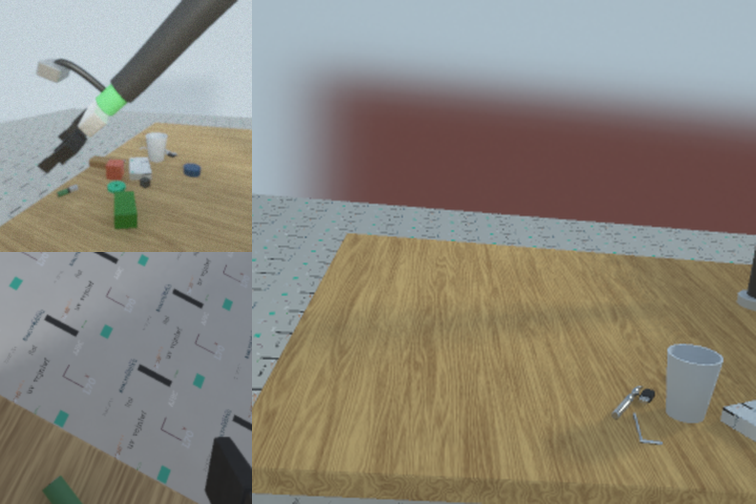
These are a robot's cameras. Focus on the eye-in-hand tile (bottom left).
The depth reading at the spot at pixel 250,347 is 1.21 meters.
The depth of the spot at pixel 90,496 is 0.28 meters.
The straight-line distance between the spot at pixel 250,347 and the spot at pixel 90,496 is 1.00 meters.
